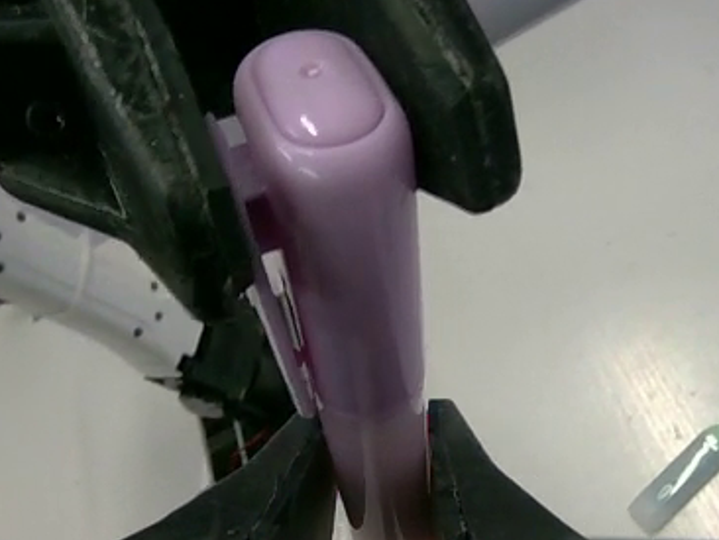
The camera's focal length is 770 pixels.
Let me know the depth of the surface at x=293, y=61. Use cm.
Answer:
About 7.5 cm.
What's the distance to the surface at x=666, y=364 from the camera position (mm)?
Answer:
Estimated at 557 mm.
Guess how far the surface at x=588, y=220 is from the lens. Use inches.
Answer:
I'd say 25.4 in.
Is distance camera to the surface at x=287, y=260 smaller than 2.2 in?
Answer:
No
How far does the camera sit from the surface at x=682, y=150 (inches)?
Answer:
Estimated at 25.0 in.
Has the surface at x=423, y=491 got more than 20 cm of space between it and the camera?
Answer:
No
